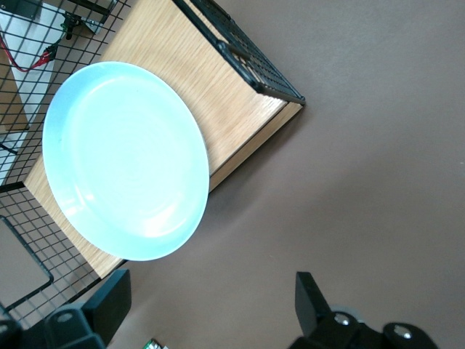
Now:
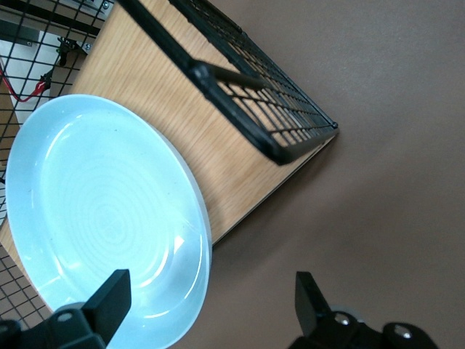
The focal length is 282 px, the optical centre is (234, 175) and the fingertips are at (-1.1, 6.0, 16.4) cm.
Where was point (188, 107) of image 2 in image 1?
[194, 75]
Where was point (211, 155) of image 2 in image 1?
[210, 109]
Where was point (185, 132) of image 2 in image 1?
[192, 93]
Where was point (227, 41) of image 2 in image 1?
[225, 28]
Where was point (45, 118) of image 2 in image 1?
[81, 80]
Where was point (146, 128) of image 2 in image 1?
[165, 87]
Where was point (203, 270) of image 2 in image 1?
[202, 197]
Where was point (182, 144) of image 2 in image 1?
[189, 101]
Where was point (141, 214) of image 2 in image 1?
[155, 155]
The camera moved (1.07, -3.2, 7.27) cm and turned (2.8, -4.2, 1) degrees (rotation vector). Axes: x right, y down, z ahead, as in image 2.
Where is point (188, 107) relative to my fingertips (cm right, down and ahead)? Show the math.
In image 1: (194, 75)
Lens distortion: small
Without the rotation = (194, 75) rotated by (-2.8, 4.2, -1) degrees = (214, 91)
Disparity in x = 214 − 188 = 26 px
Pixels from centre = 214 − 234 = -20 px
Depth = (focal length × move right − pixels from centre × move ahead) / disparity = (282 × 1.07 − (-20) × 7.27) / 26 = (301.74 − (-145.4)) / 26 = 447.14 / 26 = 17.2 cm
Right of the camera = (x − centre x) × depth / focal length = (188 − 234) × 17.2 / 282 = -2.8 cm
Down from the camera = (y − centre y) × depth / focal length = (107 − 175) × 17.2 / 282 = -4.1 cm
Offset = (right, down, depth) − fingertips = (-2.8, -4.1, 17.2) − (-1.1, 6.0, 16.4) = (-1.7, -10.1, 0.8) cm
Is that point where the fingertips would close? no
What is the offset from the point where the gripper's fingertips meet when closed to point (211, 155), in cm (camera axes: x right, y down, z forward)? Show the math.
In image 1: (210, 109)
Lens distortion: small
Without the rotation = (210, 109) rotated by (-2.8, 4.2, -1) degrees = (230, 124)
Disparity in y = 124 − 155 = -31 px
Pixels from centre = 124 − 175 = -51 px
Depth = (focal length × move down − pixels from centre × move ahead) / disparity = (282 × (-3.2) − (-51) × 7.27) / (-31) = (-902.4 − (-370.77)) / (-31) = -531.63 / (-31) = 17.1 cm
Right of the camera = (x − centre x) × depth / focal length = (211 − 234) × 17.1 / 282 = -1.4 cm
Down from the camera = (y − centre y) × depth / focal length = (155 − 175) × 17.1 / 282 = -1.2 cm
Offset = (right, down, depth) − fingertips = (-1.4, -1.2, 17.1) − (-1.1, 6.0, 16.4) = (-0.3, -7.2, 0.7) cm
Is that point where the fingertips would close? no
